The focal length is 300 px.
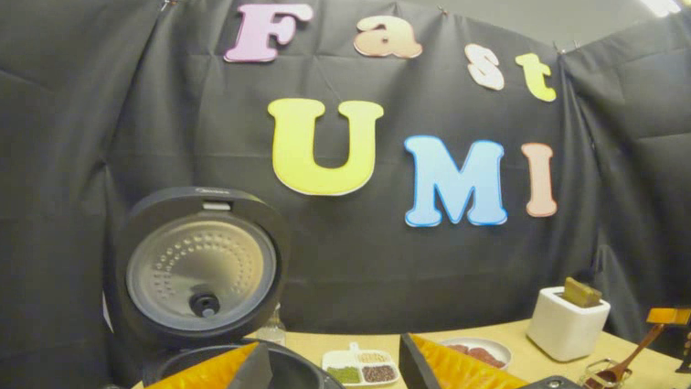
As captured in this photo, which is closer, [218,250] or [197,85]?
[218,250]

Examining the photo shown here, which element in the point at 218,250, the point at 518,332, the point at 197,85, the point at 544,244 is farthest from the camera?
the point at 544,244

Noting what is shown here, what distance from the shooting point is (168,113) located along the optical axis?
0.790 meters

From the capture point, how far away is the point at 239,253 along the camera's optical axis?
0.388 metres

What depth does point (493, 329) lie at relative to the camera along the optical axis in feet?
2.496

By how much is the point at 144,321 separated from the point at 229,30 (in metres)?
1.111

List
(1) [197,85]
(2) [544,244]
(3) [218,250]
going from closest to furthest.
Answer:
1. (3) [218,250]
2. (1) [197,85]
3. (2) [544,244]

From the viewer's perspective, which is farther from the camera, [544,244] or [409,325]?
[544,244]

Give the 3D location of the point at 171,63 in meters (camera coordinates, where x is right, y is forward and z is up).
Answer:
(-0.625, 0.824, 0.546)

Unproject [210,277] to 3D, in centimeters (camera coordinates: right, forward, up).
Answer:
(-19.2, 37.1, -13.5)

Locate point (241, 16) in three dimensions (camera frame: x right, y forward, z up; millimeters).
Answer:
(-403, 910, 808)

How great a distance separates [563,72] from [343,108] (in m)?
1.120

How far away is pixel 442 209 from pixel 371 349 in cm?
52.9

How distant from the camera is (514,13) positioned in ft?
3.444

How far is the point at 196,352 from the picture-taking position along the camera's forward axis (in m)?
0.323

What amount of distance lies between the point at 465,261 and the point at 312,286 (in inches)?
19.84

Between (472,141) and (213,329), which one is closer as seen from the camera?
(213,329)

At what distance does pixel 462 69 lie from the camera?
0.939m

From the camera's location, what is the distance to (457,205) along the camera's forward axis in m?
0.898

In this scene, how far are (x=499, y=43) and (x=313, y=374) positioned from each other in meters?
1.412

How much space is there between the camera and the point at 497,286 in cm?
89.1

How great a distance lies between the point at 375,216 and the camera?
86.6cm

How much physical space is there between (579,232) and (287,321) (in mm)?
1225
